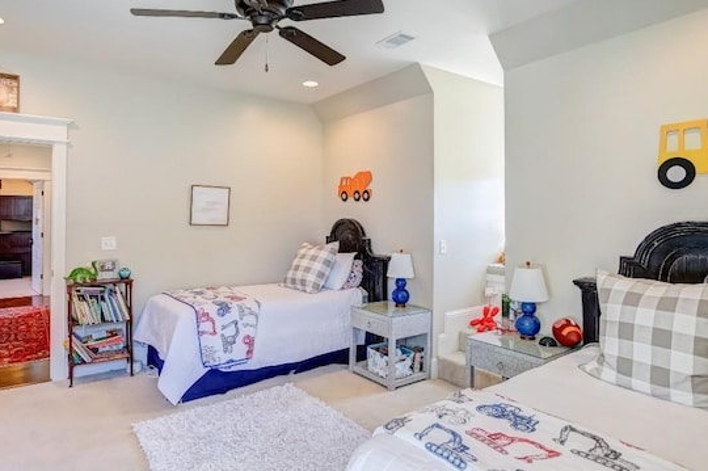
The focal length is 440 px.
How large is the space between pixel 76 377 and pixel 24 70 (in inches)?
105

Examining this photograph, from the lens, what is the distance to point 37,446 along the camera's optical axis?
2648 millimetres

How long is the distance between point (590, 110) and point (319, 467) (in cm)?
272

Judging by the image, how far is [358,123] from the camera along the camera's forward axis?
188 inches

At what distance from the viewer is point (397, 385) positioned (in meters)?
3.74

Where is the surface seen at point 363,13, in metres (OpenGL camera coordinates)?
(0.05, 1.12, -2.20)

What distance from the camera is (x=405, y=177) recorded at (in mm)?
4250

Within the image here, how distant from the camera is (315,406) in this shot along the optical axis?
129 inches

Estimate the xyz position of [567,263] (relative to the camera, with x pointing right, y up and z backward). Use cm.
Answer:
(142, -18, -300)

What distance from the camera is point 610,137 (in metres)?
2.77

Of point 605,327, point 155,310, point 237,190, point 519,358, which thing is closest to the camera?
point 605,327

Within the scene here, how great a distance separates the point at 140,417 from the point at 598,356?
292 cm

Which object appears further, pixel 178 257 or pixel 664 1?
pixel 178 257

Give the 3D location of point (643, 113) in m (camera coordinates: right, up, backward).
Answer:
(1.69, 0.72, -2.62)

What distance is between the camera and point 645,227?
8.59ft

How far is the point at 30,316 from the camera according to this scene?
596 cm

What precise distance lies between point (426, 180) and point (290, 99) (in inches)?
76.7

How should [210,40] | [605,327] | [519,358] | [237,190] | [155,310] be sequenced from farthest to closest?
1. [237,190]
2. [155,310]
3. [210,40]
4. [519,358]
5. [605,327]

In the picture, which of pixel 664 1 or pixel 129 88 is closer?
pixel 664 1

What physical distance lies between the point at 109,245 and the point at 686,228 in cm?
431

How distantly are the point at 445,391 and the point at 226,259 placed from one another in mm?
2535

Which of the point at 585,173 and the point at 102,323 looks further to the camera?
the point at 102,323

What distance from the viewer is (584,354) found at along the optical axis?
96.8 inches
